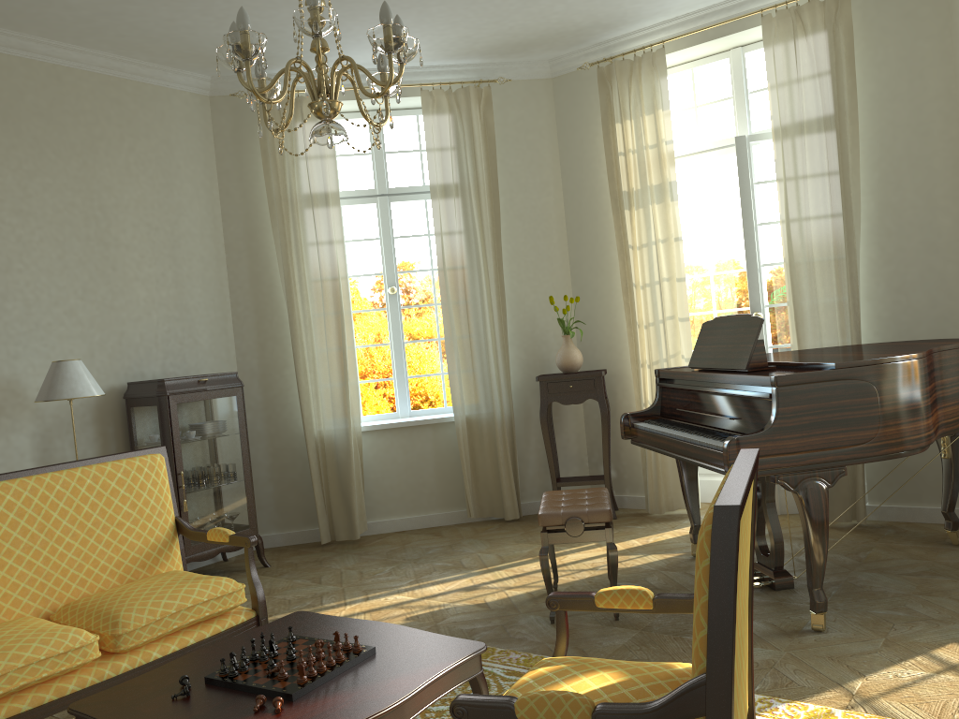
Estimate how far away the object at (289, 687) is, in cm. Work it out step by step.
Endpoints: (205, 683), (374, 647)
Real size ≈ 52.4 cm
Size in the image = √((374 − 205)² + (683 − 647)²) = 173 px
Focal length ≈ 830 px
Depth = focal length × real size / size in the image = 830 × 52.4 / 173 = 251.4 cm
